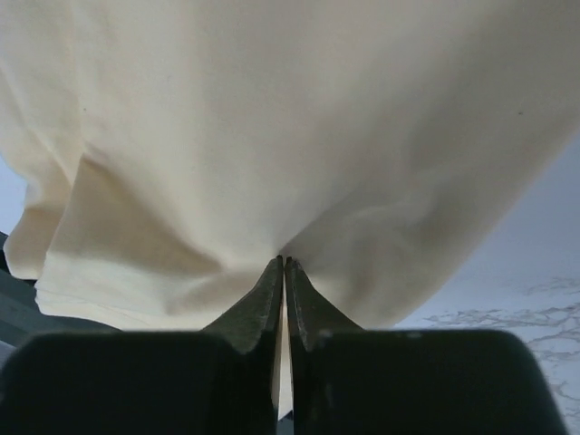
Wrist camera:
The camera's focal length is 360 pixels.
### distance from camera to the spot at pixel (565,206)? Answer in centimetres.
11.3 centimetres

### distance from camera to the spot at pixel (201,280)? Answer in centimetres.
15.6 centimetres

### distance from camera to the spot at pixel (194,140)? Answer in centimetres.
11.8 centimetres

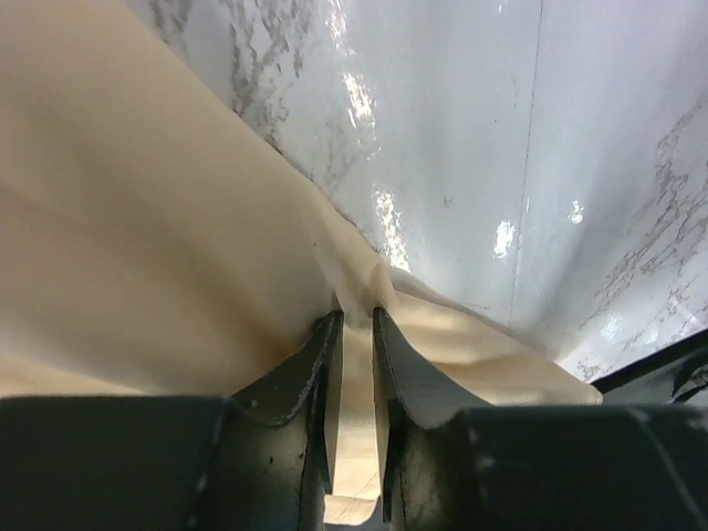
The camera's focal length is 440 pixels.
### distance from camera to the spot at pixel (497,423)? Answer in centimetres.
3.3 centimetres

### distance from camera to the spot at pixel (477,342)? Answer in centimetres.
19.2 centimetres

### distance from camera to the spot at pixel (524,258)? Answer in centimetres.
17.1 centimetres

